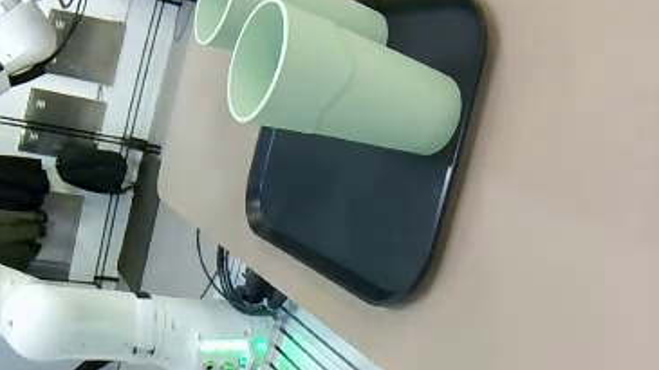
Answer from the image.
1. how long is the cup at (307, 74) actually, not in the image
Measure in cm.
~17.0 cm
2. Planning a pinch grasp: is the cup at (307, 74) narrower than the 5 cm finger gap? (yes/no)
no
